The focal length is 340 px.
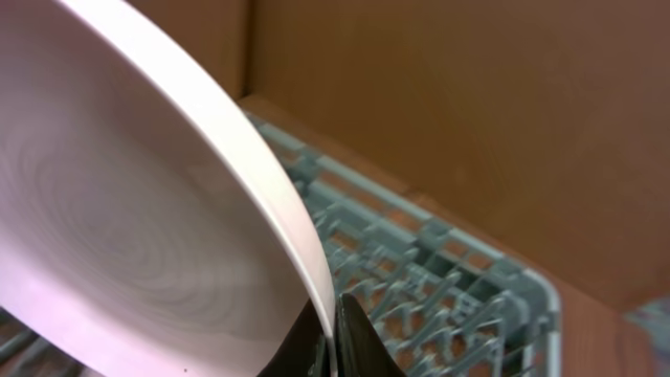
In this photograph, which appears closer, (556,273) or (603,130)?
(603,130)

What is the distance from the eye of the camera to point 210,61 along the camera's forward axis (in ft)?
1.899

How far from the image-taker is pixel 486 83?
461mm

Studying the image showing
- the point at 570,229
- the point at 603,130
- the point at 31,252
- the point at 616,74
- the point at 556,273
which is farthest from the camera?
the point at 556,273

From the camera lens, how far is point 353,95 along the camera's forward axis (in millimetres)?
579

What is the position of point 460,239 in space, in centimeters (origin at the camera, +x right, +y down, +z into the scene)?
(15.7, 6.4, 41.5)

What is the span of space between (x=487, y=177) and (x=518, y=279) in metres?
0.178

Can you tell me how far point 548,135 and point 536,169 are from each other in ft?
0.172

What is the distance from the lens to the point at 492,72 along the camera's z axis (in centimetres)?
45.0

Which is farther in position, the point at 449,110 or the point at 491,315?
the point at 449,110

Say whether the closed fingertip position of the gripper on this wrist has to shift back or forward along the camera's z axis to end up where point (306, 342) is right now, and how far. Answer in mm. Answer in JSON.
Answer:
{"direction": "back", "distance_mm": 29}

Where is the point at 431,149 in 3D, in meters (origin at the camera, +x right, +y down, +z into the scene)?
(0.162, -0.061, 0.550)

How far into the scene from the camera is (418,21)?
46.7cm

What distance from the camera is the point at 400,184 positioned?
608 mm

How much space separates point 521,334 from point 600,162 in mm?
243

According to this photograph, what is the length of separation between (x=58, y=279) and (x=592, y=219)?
58.5 centimetres

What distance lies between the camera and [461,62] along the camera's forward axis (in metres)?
0.464

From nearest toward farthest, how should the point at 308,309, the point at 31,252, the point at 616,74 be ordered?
1. the point at 308,309
2. the point at 31,252
3. the point at 616,74

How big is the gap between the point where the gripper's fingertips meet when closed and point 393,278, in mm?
362

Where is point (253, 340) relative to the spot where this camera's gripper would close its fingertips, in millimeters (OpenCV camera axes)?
(-29, 22, 30)

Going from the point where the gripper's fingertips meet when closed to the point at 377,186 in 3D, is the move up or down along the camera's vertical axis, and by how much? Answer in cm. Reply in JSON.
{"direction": "up", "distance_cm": 3.5}

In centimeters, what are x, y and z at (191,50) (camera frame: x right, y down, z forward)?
(-22.3, -21.5, 53.4)

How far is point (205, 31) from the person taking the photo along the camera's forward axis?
0.538m

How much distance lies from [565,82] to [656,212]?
0.206 m

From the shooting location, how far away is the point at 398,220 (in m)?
0.442

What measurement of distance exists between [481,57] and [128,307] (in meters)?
0.473

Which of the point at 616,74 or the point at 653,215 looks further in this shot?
the point at 653,215
